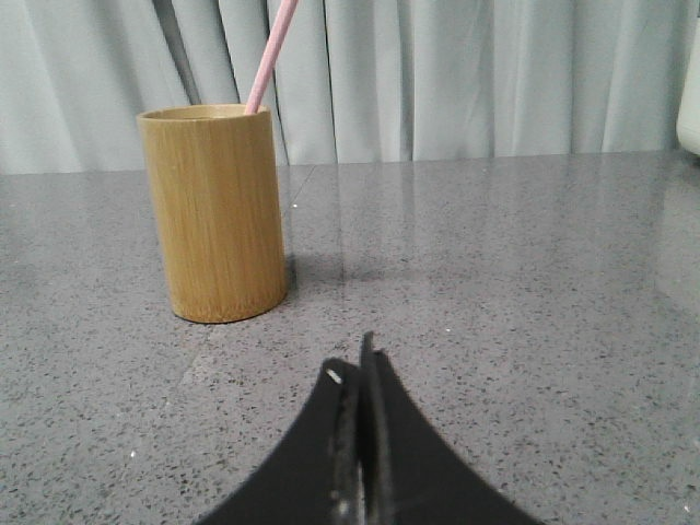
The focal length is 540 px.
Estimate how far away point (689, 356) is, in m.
0.288
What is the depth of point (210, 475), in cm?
23.0
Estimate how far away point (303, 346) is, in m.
0.320
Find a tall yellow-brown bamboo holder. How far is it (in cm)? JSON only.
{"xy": [216, 213], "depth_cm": 32.2}
